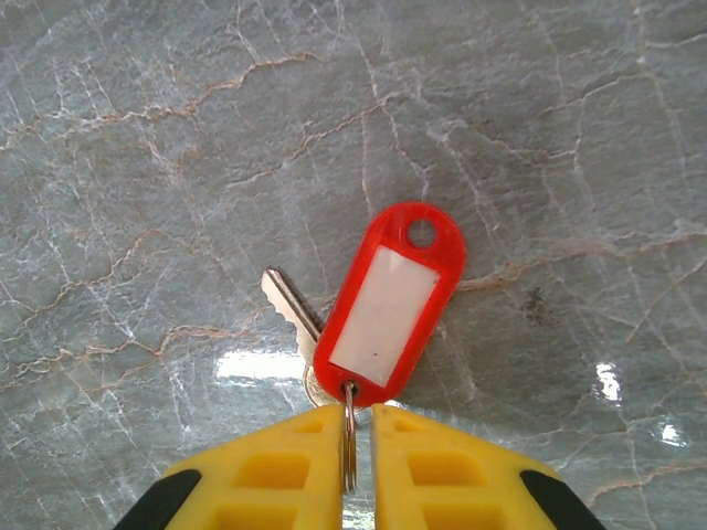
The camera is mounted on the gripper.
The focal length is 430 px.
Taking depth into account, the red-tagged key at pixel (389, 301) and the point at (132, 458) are 97mm apart.
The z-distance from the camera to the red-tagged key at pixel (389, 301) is 92mm.
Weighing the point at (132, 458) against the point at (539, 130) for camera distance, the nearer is the point at (539, 130).
